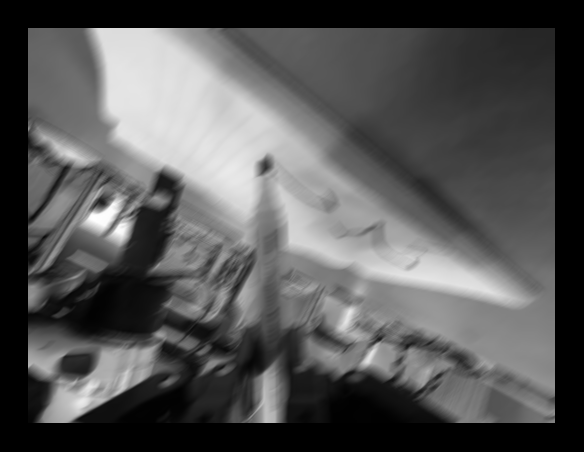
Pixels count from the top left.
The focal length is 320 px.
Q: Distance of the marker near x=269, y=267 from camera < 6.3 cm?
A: no
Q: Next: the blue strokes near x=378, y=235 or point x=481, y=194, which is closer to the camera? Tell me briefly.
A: Should be point x=481, y=194.
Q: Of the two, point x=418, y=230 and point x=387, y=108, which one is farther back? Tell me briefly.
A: Looks like point x=418, y=230.
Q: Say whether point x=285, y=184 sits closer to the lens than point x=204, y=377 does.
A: no
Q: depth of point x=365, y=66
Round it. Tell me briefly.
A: Maybe 7 cm.
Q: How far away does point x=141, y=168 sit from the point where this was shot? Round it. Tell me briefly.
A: 47 cm, roughly.
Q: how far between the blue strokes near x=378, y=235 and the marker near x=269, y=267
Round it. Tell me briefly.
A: Approximately 6 cm.
